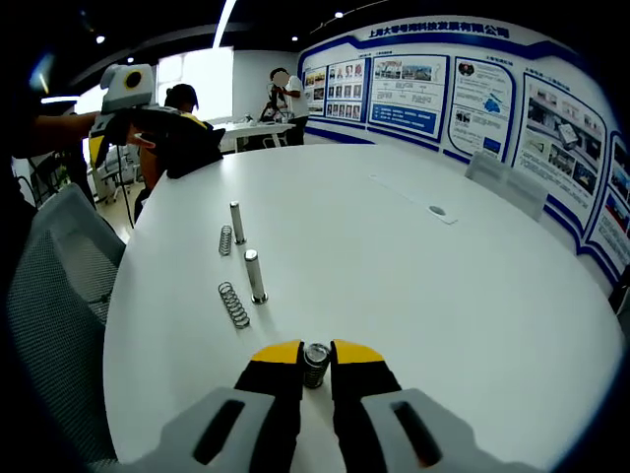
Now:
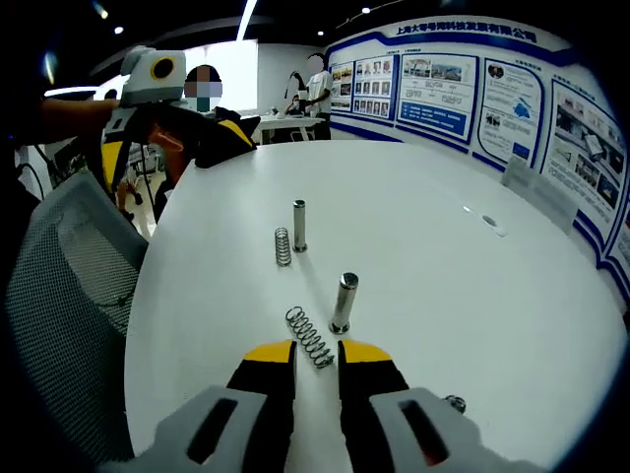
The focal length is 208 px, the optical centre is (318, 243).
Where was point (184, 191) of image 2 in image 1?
[158, 199]
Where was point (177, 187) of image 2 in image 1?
[152, 196]
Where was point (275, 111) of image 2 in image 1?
[248, 119]
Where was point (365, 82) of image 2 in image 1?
[338, 86]
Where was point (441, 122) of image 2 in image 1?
[412, 122]
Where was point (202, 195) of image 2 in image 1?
[173, 203]
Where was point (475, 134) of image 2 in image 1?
[446, 132]
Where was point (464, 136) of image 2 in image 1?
[434, 134]
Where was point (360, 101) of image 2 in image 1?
[333, 105]
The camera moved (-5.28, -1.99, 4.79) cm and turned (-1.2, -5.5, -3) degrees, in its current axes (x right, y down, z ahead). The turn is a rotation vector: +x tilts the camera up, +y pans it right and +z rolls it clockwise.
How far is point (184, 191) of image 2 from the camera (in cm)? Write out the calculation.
Same point in image 1: (158, 199)
Lens distortion: too large to triangulate
Depth ~ 37.5 cm
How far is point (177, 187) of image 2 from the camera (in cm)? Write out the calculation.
Same point in image 1: (152, 196)
Lens distortion: too large to triangulate
Depth ~ 40.0 cm
